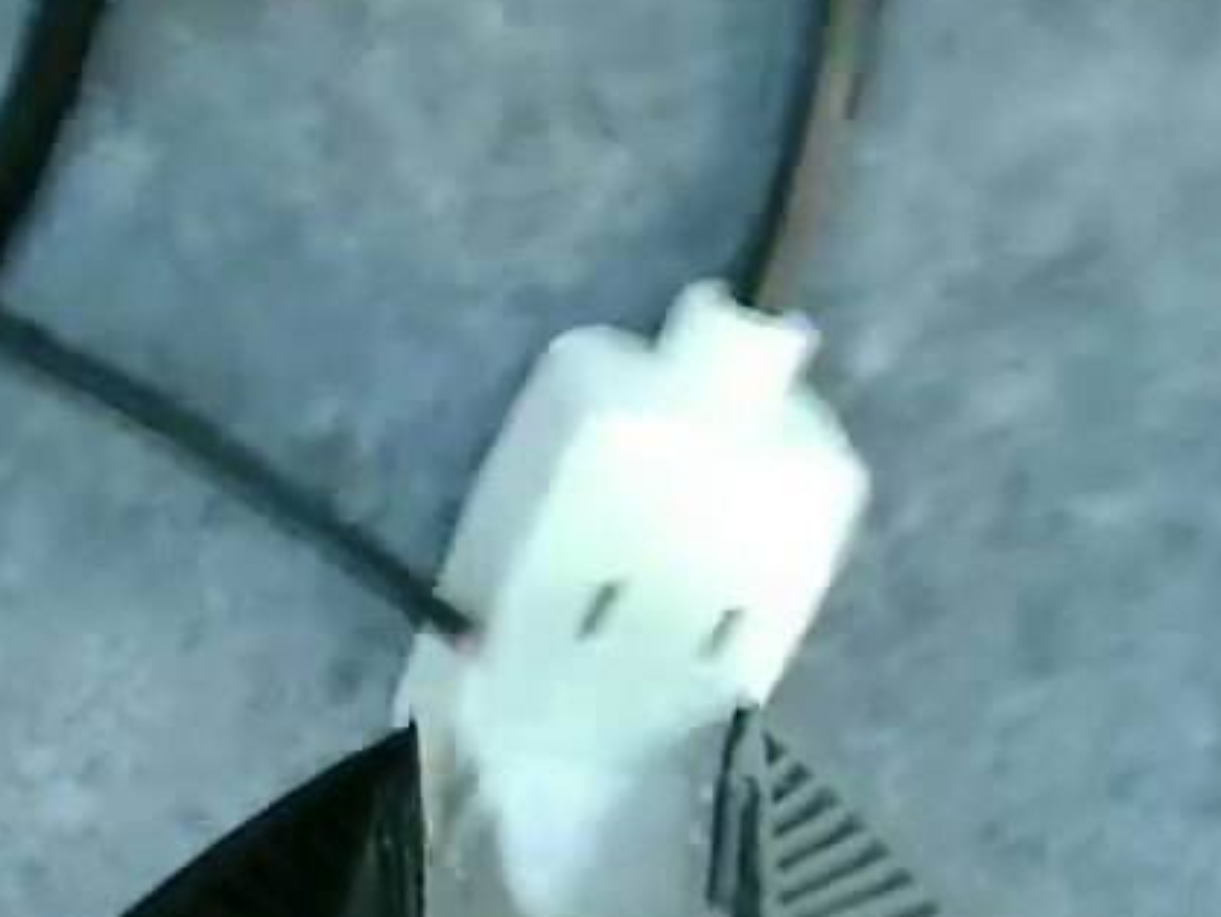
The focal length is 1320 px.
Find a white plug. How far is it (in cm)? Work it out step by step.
Position in the image: (667, 497)
Endpoints: (466, 516), (776, 679)
Apparent size = sqrt((776 - 466)^2 + (679 - 516)^2) = 350 px
Actual size ≈ 3.4 cm
Distance from the camera = focal length * actual size / apparent size = 1320 * 3.4 / 350 = 12.8 cm
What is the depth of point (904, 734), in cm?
14.9
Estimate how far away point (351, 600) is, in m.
0.14
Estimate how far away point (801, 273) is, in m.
0.12
